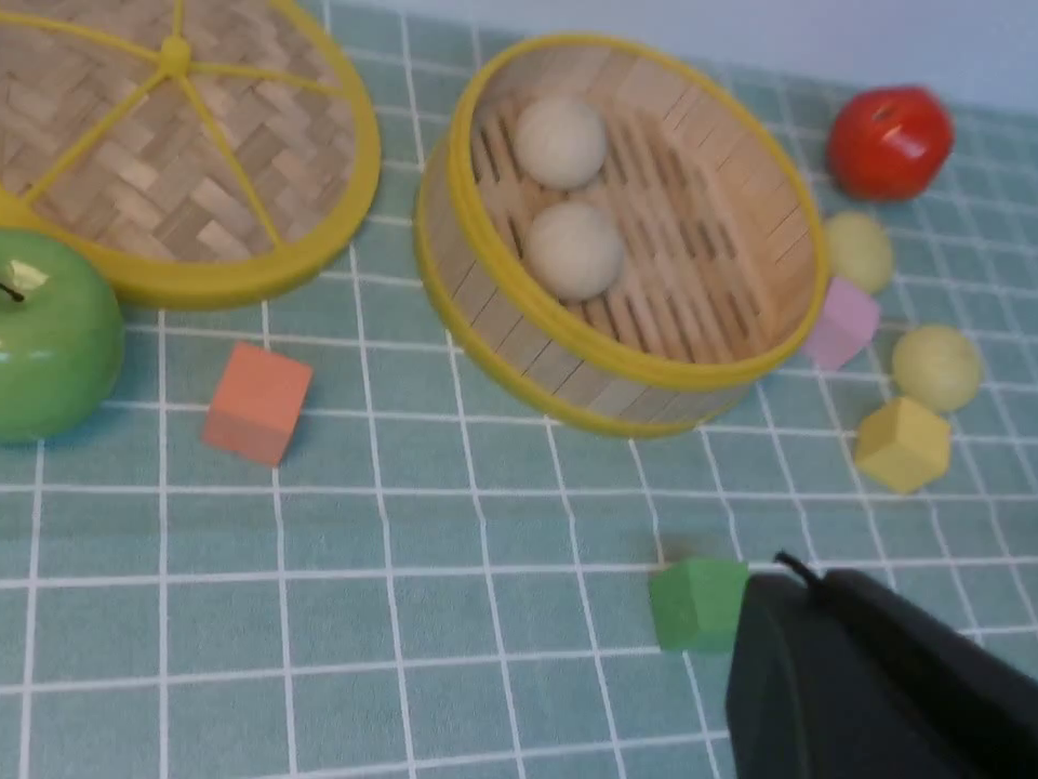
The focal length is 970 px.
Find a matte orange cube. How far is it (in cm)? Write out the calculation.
Position in the image: (260, 396)
Edge pixels: (238, 453), (275, 353)
Span in pixels = √((275 - 238)² + (453 - 353)²) = 107 px
Physical span ≈ 4.6 cm
Depth = focal length × physical span / span in pixels = 970 × 4.6 / 107 = 41.7 cm
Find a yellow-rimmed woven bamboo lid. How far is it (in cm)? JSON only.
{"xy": [154, 126], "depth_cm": 45.7}
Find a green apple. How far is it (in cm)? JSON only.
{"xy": [10, 317], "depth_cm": 34.7}
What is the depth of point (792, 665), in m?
0.091
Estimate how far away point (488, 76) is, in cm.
51.7
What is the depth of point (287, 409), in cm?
40.9
